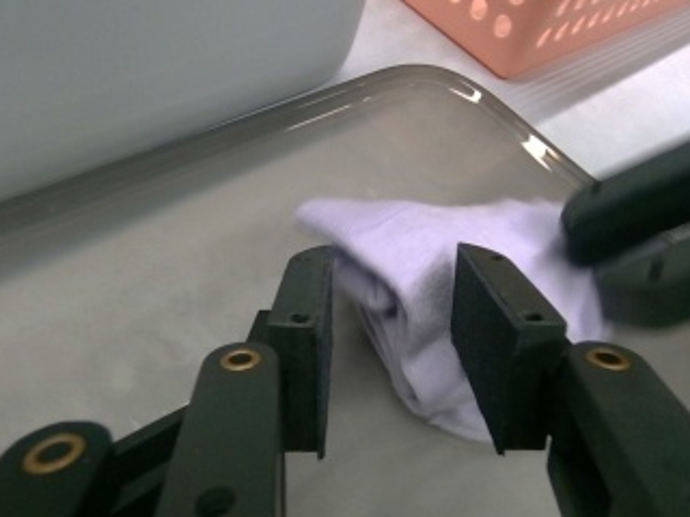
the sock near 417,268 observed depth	0.10 m.
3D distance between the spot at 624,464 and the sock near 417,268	0.05 m.
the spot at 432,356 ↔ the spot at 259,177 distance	0.09 m.
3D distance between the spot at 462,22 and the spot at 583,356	0.20 m.
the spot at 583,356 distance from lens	0.07 m.
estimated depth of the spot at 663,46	0.28 m.
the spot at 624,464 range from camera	0.05 m.
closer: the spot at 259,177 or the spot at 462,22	The spot at 259,177.
